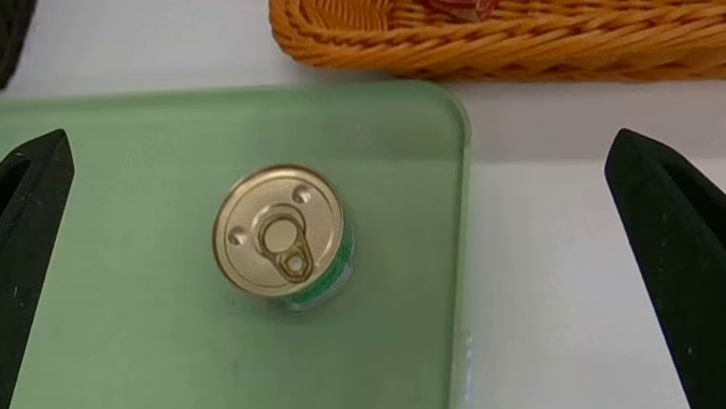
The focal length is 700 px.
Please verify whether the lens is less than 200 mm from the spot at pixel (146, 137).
no
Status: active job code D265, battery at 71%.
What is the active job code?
D265
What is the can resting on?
The can is on a green tray.
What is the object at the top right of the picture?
It is an orange-brown woven basket.
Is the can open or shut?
Shut, with its ring pull down
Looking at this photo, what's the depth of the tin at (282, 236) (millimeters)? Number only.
329
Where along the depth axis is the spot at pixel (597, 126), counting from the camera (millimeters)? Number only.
368
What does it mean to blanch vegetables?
Boil them briefly, then cool them quickly
